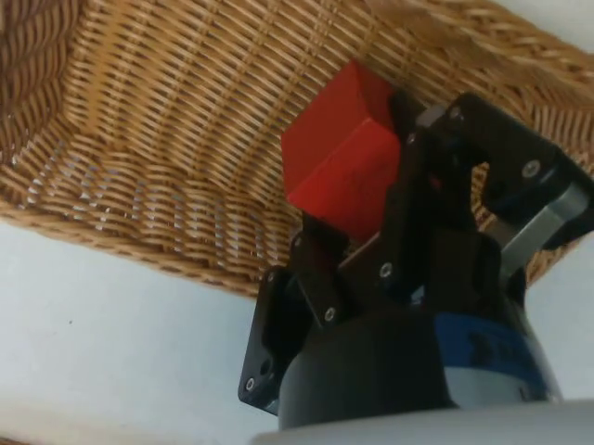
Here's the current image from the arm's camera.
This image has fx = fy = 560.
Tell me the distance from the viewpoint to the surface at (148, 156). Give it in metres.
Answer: 0.311 m.
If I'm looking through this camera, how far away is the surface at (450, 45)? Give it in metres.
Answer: 0.264 m.
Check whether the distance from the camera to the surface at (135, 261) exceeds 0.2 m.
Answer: Yes.
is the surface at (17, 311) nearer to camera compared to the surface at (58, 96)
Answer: No.
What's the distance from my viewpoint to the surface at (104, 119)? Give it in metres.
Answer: 0.297 m.
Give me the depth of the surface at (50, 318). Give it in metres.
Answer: 0.414 m.
